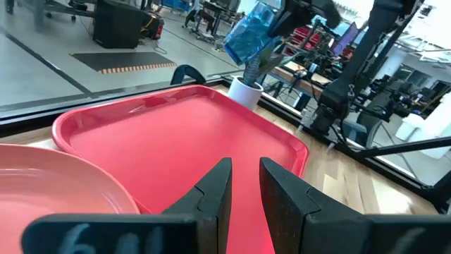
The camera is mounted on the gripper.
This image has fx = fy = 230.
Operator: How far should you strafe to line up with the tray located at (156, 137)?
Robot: Something like 0.137 m left.
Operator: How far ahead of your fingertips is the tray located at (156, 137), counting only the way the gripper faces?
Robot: 0.277 m or so.
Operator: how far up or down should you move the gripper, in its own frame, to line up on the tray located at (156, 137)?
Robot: It's 0.096 m down.
